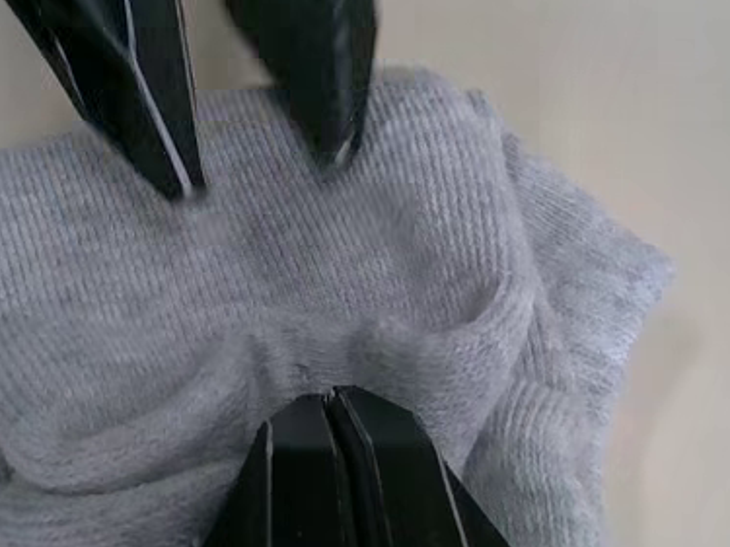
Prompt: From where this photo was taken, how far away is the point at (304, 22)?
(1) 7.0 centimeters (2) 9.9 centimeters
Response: 2

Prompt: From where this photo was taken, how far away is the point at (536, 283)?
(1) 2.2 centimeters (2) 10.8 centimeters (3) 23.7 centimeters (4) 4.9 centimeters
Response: 2

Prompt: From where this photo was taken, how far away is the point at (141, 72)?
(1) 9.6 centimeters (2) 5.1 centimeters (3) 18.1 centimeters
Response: 1

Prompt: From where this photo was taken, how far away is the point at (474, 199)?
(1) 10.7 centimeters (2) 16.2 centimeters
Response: 1

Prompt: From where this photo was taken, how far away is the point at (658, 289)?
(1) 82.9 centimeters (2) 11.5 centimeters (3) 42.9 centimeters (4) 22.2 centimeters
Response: 2

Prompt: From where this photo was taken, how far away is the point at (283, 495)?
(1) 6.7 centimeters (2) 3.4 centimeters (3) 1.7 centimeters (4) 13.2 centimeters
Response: 1

